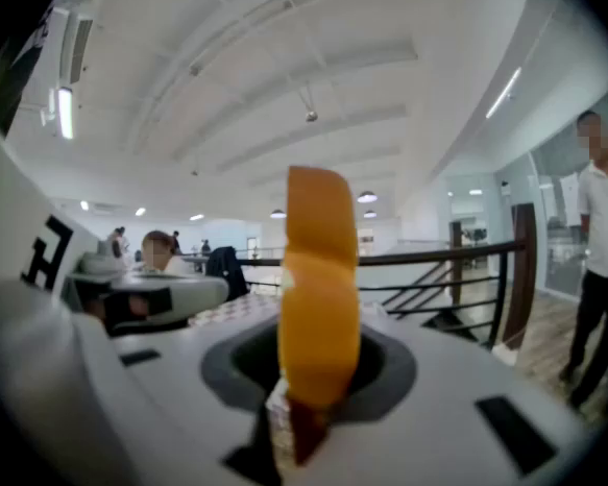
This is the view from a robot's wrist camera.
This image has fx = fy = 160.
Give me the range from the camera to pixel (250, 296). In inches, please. 47 inches
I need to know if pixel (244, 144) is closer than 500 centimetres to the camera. yes
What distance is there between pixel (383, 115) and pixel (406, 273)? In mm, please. 3146 millimetres
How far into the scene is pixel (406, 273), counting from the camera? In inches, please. 80 inches
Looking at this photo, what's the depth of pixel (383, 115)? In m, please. 2.47 metres
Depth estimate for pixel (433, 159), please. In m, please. 1.85 metres
